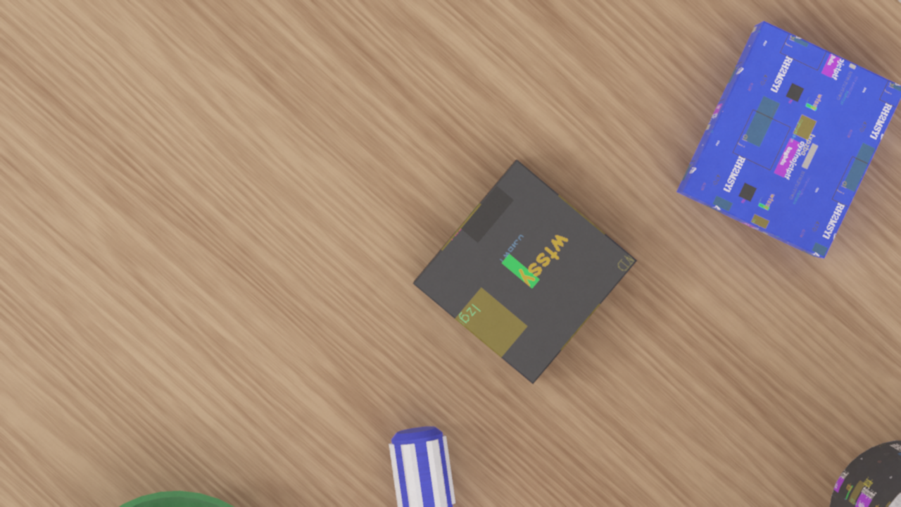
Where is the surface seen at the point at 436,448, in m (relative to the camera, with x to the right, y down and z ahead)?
(-0.007, 0.095, 0.928)

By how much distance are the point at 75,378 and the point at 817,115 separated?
0.39 meters

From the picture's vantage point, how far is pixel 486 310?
3.034 feet

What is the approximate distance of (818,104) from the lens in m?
0.92

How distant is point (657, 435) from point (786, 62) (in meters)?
0.20

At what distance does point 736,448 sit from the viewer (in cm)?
95.3

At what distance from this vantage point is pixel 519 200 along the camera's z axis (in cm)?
92.3

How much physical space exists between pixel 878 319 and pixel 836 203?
0.230 ft

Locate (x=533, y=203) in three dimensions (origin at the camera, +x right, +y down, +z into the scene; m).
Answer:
(0.040, -0.024, 0.923)

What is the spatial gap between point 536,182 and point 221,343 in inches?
7.01

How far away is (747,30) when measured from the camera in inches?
37.26

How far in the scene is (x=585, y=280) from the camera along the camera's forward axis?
924 mm

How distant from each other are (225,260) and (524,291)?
15.1cm

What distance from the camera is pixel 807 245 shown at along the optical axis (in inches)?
36.28

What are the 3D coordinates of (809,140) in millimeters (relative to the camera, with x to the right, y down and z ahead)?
(174, -55, 920)

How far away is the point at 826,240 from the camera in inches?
36.28

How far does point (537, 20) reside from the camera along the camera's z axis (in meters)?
0.95

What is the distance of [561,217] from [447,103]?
83 mm
